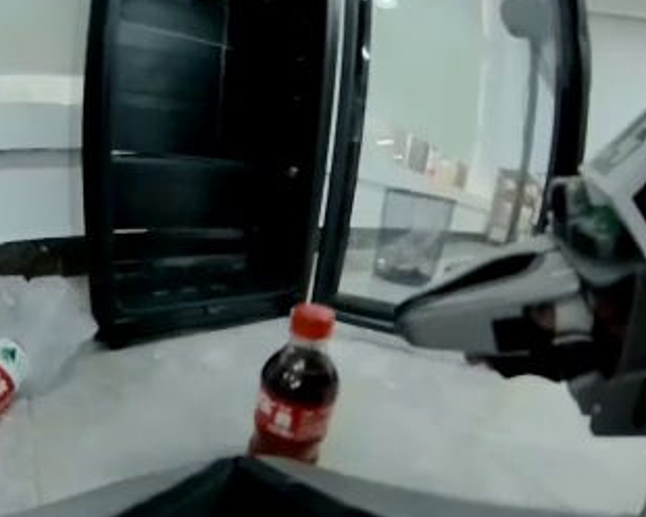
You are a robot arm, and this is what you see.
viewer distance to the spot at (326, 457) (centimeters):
27.3
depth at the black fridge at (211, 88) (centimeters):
64.1
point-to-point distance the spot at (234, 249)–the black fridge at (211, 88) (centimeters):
40.4
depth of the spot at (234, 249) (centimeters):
49.9
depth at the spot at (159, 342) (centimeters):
38.9
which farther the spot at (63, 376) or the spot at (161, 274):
spot at (161, 274)
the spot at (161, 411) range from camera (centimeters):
26.9
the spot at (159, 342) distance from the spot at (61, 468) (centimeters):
23.4
